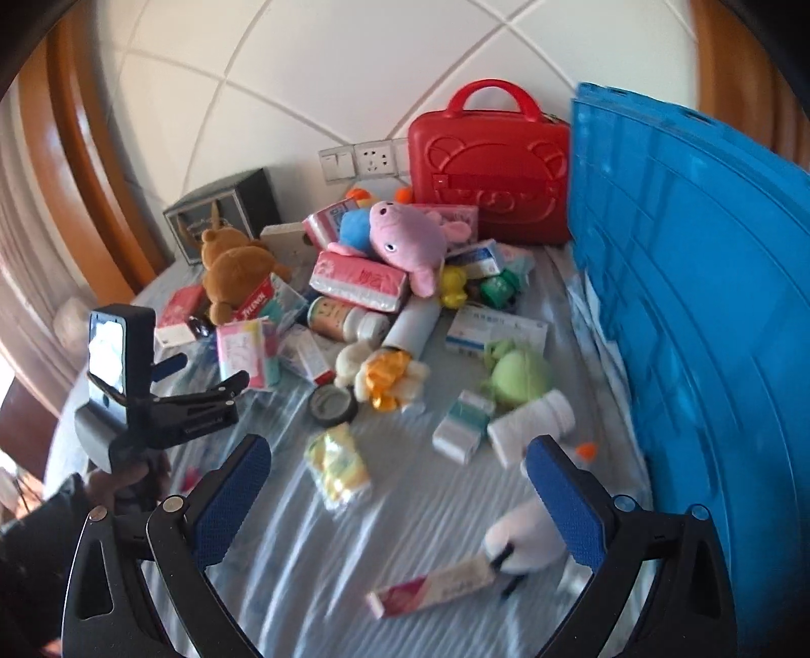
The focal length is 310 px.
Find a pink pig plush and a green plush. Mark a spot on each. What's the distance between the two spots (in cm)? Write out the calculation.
Pink pig plush: at (409, 238), depth ≈ 33.8 cm
Green plush: at (519, 380), depth ≈ 30.8 cm
Offset across the image ≈ 19.3 cm
Depth offset = 33.8 − 30.8 = 3.0 cm
Total distance = √(offset across the image² + depth offset²) = √(19.3² + 3.0²) = 19.5 cm
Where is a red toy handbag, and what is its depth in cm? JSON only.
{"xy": [496, 161], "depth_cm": 41.5}
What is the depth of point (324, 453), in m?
0.31
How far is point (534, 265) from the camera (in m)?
0.42
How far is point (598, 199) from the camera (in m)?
0.27
